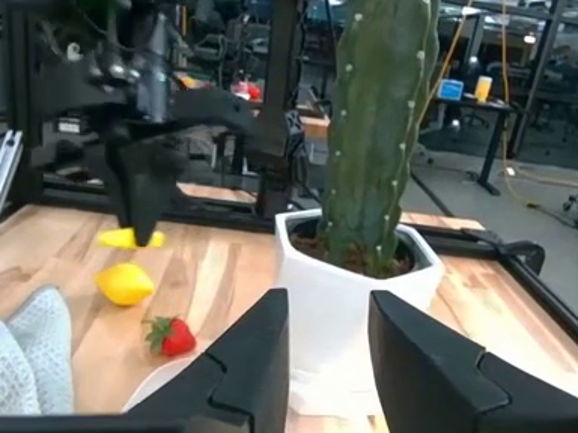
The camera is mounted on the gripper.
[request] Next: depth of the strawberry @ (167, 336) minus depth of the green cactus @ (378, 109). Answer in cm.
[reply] 9.3 cm.
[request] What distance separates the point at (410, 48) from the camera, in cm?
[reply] 32.5 cm.
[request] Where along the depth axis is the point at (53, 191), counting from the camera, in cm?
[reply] 74.5 cm.
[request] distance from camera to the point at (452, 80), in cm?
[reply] 448.3 cm.
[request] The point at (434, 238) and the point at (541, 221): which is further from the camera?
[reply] The point at (541, 221).
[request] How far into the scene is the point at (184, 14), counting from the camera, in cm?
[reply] 40.8 cm.
